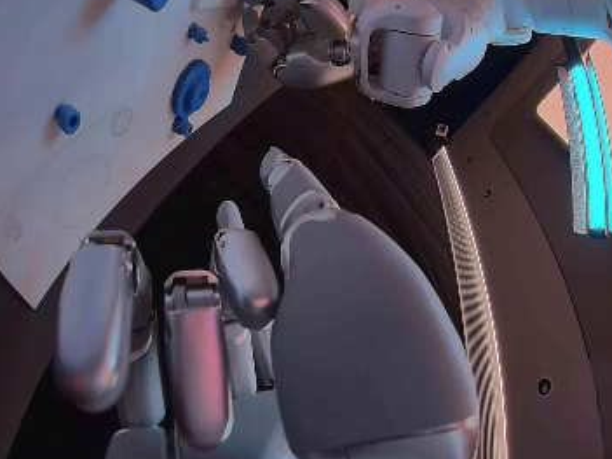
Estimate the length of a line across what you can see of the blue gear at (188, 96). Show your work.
Physical size ≈ 6.0 cm
Opposite edges: (178, 117), (205, 62)
Size in pixels = √((205 - 178)² + (117 - 62)²) = 61 px
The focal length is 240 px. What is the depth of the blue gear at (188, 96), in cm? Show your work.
Depth = focal length · physical size / size in pixels = 240 · 6.0 / 61 = 23.6 cm
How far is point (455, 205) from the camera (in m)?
1.937
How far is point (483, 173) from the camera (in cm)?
176.1
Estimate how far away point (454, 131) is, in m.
2.481
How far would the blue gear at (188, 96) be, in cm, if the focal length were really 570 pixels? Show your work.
Depth = focal length · physical size / size in pixels = 570 · 6.0 / 61 = 56.1 cm
